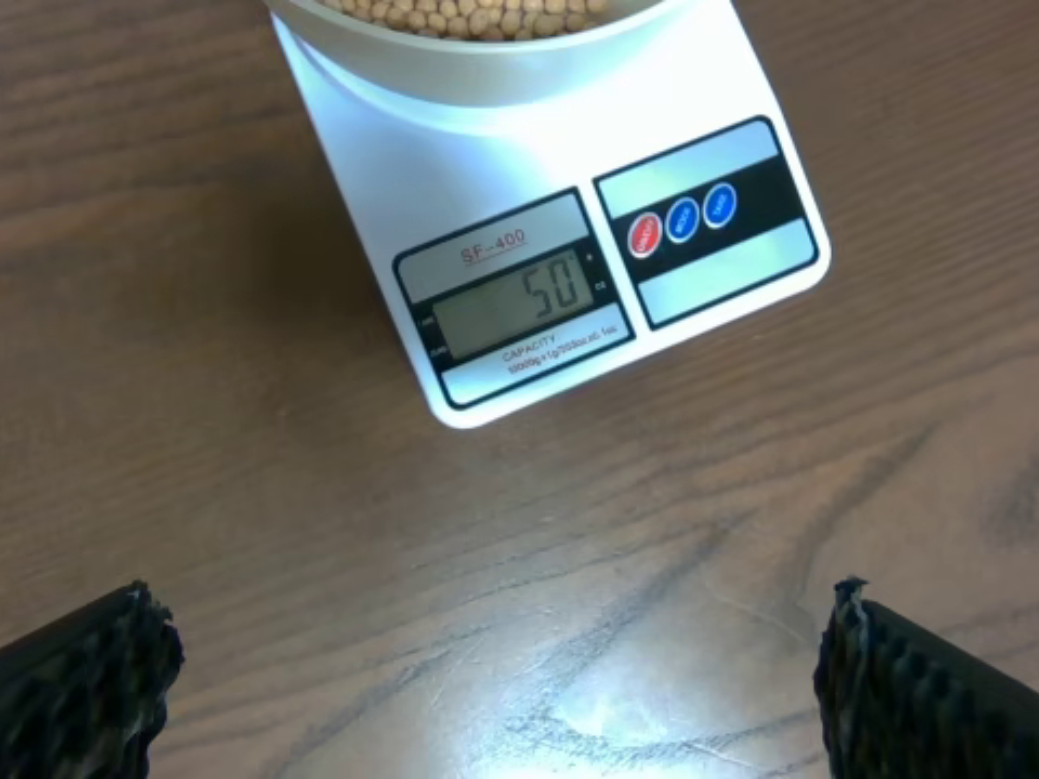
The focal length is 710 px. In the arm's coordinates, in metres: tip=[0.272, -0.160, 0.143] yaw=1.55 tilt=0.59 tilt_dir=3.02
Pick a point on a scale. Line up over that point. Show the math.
Scale: at (587, 219)
Going straight down, the gripper lands at: (468, 543)
Offset right in the image ≈ 0.038 m
Offset up in the image ≈ 0.109 m
Image right, in the arm's axes = (cos(yaw), sin(yaw)) = (cos(1.55), sin(1.55)) = (0.021, 1.000)
Image up, in the arm's axes = (-sin(yaw), cos(yaw)) = (-1.000, 0.021)
Move = offset right × image right + offset up × image up = 0.038 × (0.021, 1.000) + 0.109 × (-1.000, 0.021) = (-0.108, 0.040) m
New position = tip + move = (0.272, -0.160) + (-0.108, 0.040) = (0.164, -0.120) m
Distance to move = √((-0.108)² + 0.040²) = 0.115 m
Lined up before moving (within 0.02 m)? 0.115 ≥ 0.02, so no
